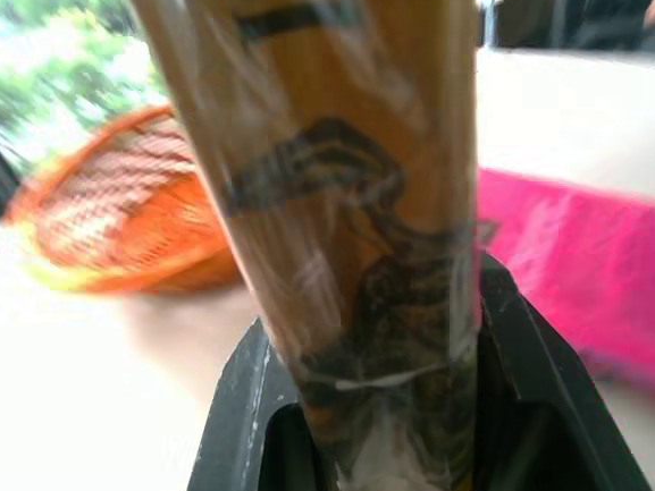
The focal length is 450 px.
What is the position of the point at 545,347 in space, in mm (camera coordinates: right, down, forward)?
(31, 14, 62)

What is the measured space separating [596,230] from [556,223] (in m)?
0.025

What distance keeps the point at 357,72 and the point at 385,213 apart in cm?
1.9

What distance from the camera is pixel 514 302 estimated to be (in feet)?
0.227

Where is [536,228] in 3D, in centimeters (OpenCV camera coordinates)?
(14.5, -1.2, 30.6)

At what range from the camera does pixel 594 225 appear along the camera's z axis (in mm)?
296

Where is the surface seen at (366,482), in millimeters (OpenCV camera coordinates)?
(6, 34, 64)

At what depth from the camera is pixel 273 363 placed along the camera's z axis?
0.221 feet

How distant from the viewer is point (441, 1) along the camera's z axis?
50mm

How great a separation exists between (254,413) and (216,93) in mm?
42

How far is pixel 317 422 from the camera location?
6.1cm

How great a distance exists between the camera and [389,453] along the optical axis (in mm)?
62

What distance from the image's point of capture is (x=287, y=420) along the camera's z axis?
0.061 m

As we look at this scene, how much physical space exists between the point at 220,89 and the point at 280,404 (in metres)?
0.042

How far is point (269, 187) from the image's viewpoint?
61mm

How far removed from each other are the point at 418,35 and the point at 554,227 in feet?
0.954

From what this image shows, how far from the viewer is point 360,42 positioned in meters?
0.051
